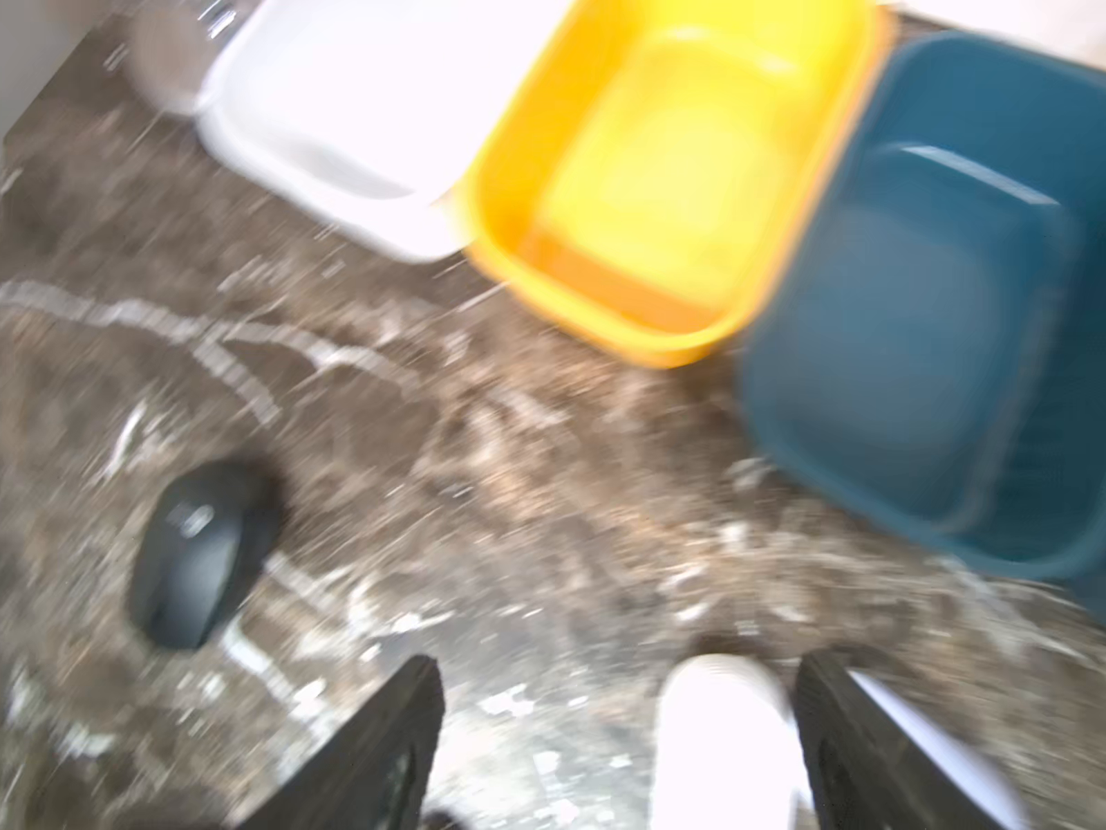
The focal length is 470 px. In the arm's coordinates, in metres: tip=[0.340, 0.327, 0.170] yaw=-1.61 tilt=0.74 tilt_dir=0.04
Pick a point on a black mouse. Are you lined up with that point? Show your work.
Black mouse: at (213, 526)
Where the gripper would land if lowered vertically: (640, 601)
Error right in the picture ≈ -0.218 m
Error up in the picture ≈ 0.032 m
Picture right, in the arm's axes = (cos(yaw), sin(yaw)) = (cos(-1.61), sin(-1.61)) = (-0.039, -0.999)
Picture up, in the arm's axes = (-sin(yaw), cos(yaw)) = (0.999, -0.039)
Move = error right × picture right + error up × picture up = -0.218 × (-0.039, -0.999) + 0.032 × (0.999, -0.039) = (0.040, 0.217) m
Target = tip + move = (0.340, 0.327) + (0.040, 0.217) = (0.380, 0.544) m
Length of the move = √(0.040² + 0.217²) = 0.221 m
Lined up (within 0.02 m)? 0.221 ≥ 0.02, so no
